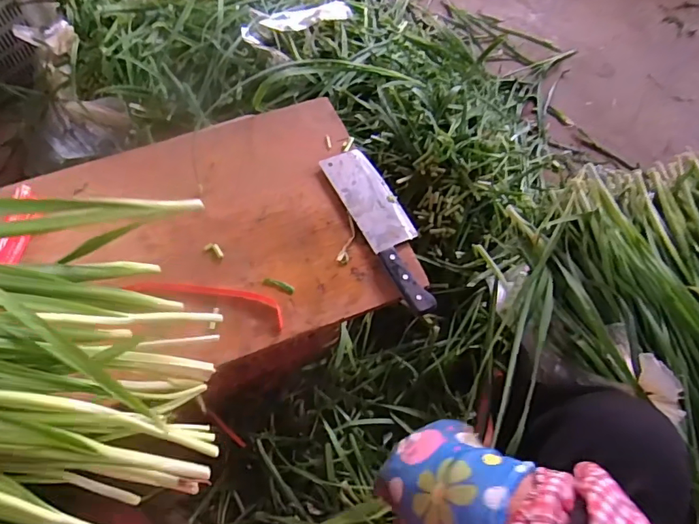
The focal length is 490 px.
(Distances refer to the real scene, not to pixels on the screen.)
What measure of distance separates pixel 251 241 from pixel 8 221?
37.4 cm

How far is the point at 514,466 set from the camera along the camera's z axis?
0.328m

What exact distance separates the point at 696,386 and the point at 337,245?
0.429 meters

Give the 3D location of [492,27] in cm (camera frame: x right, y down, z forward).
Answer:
(41.6, -68.1, 142.1)

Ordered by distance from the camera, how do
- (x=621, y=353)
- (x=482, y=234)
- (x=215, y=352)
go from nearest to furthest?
(x=621, y=353) → (x=215, y=352) → (x=482, y=234)

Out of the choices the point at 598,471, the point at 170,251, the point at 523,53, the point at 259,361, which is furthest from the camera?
the point at 523,53

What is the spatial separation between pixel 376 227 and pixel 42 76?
0.777 m

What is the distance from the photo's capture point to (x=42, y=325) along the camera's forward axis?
0.897 feet

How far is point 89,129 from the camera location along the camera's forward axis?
961 millimetres

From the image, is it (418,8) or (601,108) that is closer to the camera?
(601,108)

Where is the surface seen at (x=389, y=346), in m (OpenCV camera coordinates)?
(0.071, 0.149, 0.865)

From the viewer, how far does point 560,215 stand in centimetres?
63.1

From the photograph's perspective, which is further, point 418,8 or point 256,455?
point 418,8

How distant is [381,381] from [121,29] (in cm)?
84.0

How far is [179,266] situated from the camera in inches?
25.36

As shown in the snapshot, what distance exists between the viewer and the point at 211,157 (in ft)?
2.436

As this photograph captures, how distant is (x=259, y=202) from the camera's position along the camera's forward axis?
2.311 ft

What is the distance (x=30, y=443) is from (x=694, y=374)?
57.2 centimetres

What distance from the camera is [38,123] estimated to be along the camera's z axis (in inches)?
39.51

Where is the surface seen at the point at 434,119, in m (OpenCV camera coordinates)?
(0.150, -0.250, 0.862)

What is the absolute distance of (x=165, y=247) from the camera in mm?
659

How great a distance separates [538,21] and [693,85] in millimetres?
466

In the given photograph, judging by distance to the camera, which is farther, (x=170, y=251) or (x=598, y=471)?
(x=170, y=251)
